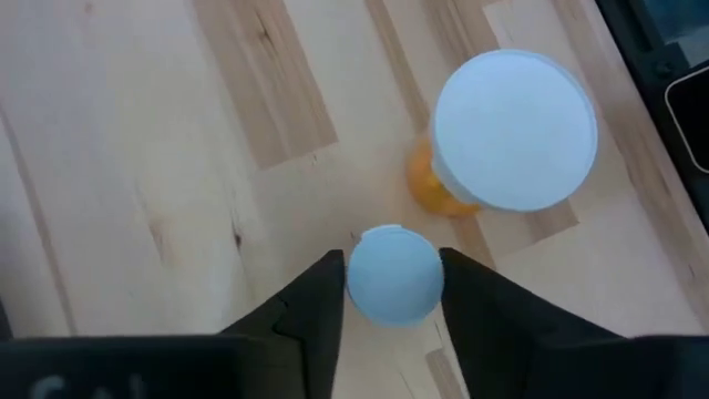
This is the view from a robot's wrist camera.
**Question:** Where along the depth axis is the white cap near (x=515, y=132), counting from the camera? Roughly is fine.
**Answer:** That's 10cm.

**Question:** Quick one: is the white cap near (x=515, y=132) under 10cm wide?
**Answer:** Yes

